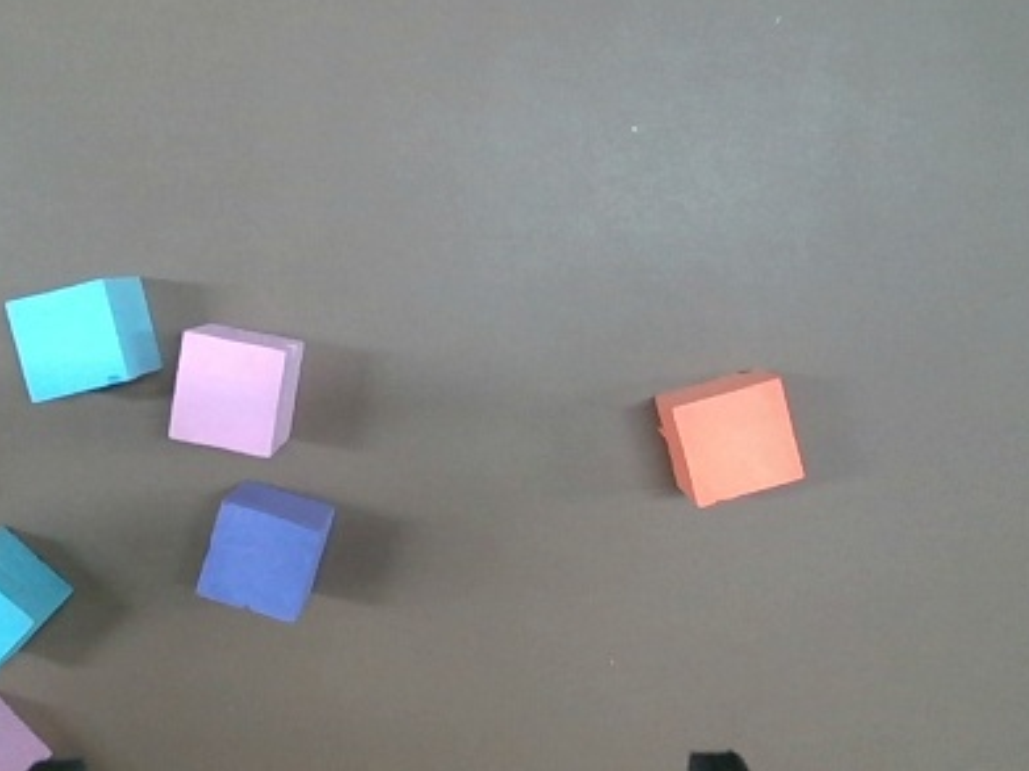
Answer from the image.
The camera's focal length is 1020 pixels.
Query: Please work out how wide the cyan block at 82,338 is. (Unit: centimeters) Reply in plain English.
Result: Measured across, the cyan block at 82,338 comes to 7.8 cm.
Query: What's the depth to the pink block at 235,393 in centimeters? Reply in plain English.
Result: Relative to the camera, the pink block at 235,393 sits at a depth of 56.8 cm.
